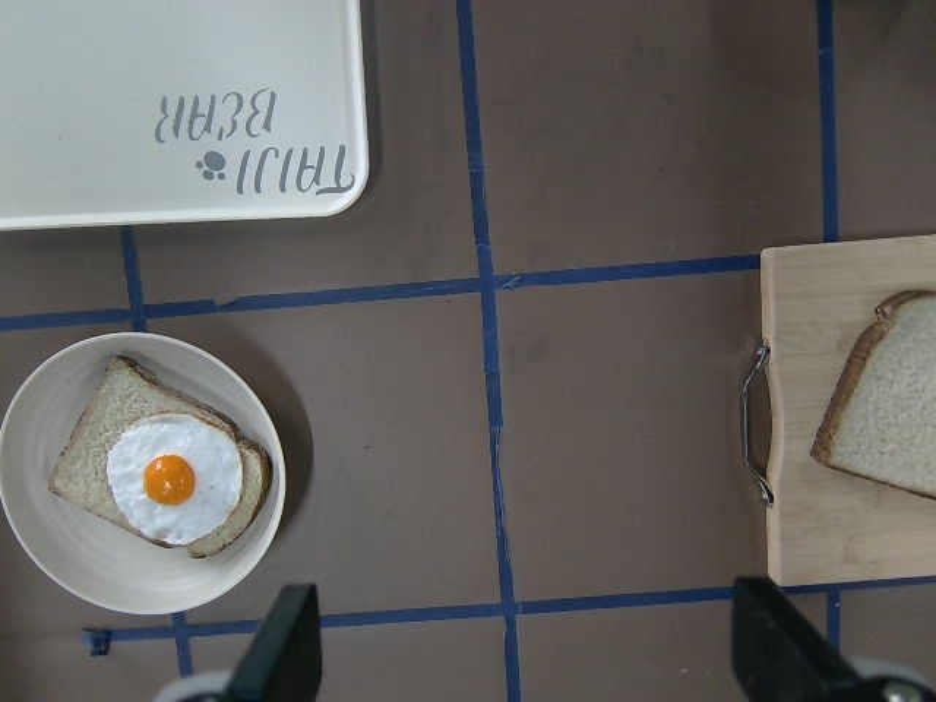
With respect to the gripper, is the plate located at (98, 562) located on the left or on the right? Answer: Hmm, left.
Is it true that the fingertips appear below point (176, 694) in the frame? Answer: No.
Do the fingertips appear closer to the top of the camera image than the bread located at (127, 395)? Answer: No.
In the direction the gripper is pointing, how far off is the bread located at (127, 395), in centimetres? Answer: Around 30 centimetres forward.
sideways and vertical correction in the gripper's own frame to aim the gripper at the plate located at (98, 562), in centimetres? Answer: Go 28 centimetres left and 13 centimetres down.
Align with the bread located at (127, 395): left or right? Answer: Left, judging by the image.
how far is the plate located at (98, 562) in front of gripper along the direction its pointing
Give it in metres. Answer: Roughly 0.31 metres.
